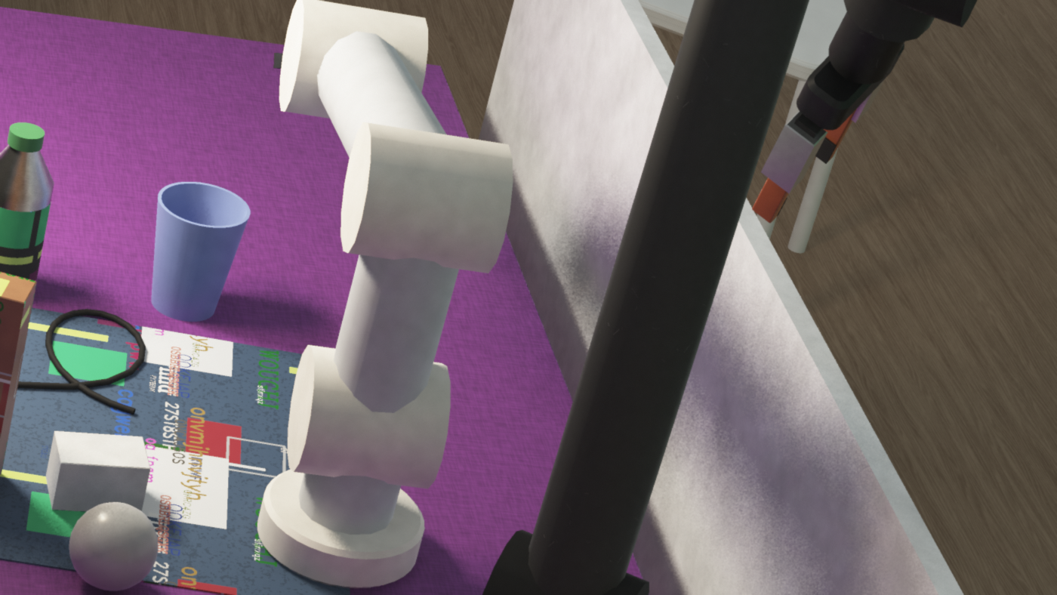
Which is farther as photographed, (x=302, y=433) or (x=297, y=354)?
(x=297, y=354)

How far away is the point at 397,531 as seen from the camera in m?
2.31

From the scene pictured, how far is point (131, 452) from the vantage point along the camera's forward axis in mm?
2298

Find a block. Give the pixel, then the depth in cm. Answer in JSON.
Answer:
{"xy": [97, 470], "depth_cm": 227.3}

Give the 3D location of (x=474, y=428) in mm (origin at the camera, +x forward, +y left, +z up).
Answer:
(2548, 47, -115)

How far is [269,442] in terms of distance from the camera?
2.44 meters

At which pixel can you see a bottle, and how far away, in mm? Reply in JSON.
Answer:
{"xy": [23, 201], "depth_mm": 2495}

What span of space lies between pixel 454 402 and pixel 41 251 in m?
0.39

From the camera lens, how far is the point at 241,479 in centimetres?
238.5

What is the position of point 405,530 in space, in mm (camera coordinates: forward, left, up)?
(2313, 97, -185)

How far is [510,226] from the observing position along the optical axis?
312.1 centimetres

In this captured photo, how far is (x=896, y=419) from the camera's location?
13.741 feet

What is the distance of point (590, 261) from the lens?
2.85 m

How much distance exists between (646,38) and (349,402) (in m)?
0.68

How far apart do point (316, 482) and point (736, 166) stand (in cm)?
57.2

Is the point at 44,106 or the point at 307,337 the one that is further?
the point at 44,106

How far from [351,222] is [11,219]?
46.0 centimetres

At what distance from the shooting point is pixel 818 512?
2.24 meters

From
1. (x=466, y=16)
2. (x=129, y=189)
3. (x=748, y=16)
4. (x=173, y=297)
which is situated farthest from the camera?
(x=466, y=16)
